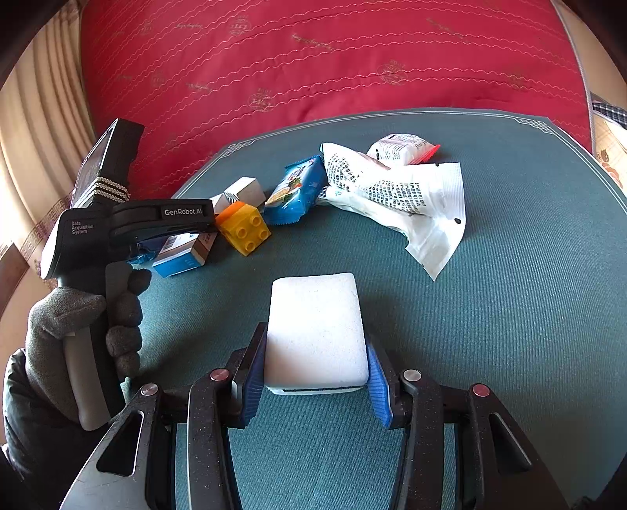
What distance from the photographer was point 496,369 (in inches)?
3.56

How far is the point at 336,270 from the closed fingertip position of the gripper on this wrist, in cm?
5.4

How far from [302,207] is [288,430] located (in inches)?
6.32

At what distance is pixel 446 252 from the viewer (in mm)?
147

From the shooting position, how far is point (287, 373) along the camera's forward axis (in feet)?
0.314

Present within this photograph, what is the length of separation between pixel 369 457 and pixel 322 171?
24.1 centimetres

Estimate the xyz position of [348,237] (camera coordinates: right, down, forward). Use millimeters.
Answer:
(28, -23, 188)

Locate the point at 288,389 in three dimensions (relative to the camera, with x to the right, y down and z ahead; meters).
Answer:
(-0.011, 0.053, 0.095)

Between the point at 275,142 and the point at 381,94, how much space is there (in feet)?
0.852

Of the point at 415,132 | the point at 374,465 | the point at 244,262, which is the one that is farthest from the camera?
the point at 415,132

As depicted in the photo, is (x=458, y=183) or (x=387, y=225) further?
(x=387, y=225)

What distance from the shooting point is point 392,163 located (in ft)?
0.752

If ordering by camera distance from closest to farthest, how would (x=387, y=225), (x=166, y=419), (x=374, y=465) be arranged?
(x=166, y=419), (x=374, y=465), (x=387, y=225)

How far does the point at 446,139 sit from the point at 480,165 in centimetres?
8.2

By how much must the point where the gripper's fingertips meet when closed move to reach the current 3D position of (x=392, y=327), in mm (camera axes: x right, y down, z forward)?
(43, -2, 0)

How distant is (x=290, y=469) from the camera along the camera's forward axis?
0.295 ft

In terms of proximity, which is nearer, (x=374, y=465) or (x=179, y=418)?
(x=179, y=418)

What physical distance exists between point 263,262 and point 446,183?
0.489 feet

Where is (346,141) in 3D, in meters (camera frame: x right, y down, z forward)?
(0.049, -0.188, 0.327)

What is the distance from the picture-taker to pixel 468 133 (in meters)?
0.258

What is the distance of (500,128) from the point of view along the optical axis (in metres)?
0.254

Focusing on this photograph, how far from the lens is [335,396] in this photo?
11.3 centimetres

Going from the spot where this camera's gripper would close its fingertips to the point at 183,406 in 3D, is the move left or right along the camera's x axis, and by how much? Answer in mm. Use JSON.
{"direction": "left", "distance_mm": 45}

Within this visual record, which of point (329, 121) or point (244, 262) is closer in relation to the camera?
point (244, 262)

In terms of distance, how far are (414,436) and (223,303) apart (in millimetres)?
167

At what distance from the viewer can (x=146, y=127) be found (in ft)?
1.836

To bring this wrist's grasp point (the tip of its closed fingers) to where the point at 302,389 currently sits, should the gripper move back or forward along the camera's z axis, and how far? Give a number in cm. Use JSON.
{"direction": "back", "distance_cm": 3.5}
